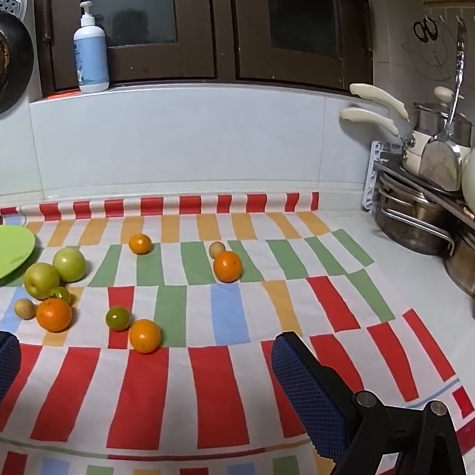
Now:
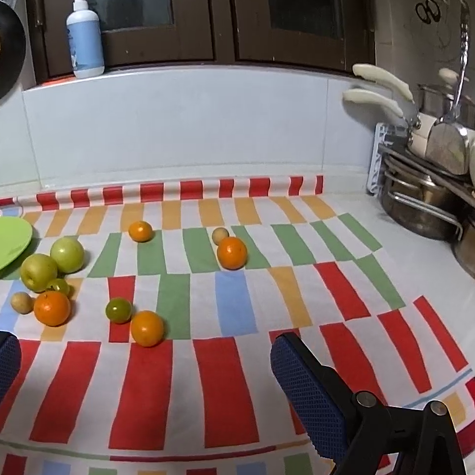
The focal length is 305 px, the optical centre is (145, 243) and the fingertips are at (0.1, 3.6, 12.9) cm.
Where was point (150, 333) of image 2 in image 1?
[147, 340]
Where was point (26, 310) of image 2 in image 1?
[29, 315]
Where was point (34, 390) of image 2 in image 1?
[35, 392]
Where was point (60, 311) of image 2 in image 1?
[62, 318]
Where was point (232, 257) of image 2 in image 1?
[228, 270]
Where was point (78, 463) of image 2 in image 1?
[77, 461]
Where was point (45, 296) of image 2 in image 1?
[47, 303]
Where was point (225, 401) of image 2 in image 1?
[218, 405]
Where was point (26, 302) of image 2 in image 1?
[29, 308]
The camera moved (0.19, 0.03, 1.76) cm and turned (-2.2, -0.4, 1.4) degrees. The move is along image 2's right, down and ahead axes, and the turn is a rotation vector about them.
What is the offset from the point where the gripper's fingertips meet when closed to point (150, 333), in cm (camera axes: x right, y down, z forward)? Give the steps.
In image 1: (147, 340)
Lens distortion: small
Corrected for the turn = (147, 340) rotated by (2.2, 0.4, -1.4) degrees = (151, 327)
Shift in y = 327 - 333 = -6 px, too small to triangulate
Depth ≈ 28.0 cm
Right of the camera ≈ 0.4 cm
Down from the camera ≈ 8.6 cm
Offset = (right, down, depth) - fingertips = (0.4, 8.6, 28.0) - (0.1, 3.6, 12.9) = (0.3, 5.0, 15.1) cm
Is that point where the fingertips would close? no
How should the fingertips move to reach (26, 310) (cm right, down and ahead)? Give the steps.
In image 1: (29, 315)
Lens distortion: too large to triangulate
Depth ≈ 33.7 cm
Right of the camera ≈ -14.2 cm
Down from the camera ≈ 8.0 cm
Offset = (right, down, depth) - fingertips = (-14.2, 8.0, 33.7) - (0.1, 3.6, 12.9) = (-14.3, 4.4, 20.8) cm
Is that point where the fingertips would close? no
